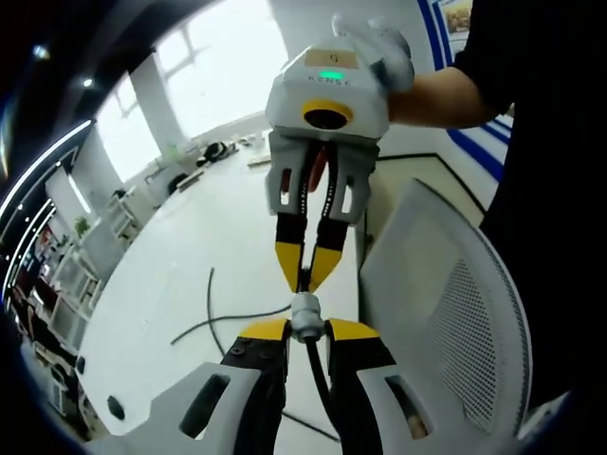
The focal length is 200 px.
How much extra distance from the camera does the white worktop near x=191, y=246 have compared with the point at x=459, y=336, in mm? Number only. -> 495
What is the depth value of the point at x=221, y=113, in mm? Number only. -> 1950
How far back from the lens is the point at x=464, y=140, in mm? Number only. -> 1323
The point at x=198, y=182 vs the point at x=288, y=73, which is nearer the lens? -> point at x=288, y=73
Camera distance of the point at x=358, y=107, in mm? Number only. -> 82
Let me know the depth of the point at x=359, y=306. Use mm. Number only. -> 382
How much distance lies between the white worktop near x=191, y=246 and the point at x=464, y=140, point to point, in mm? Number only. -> 2202
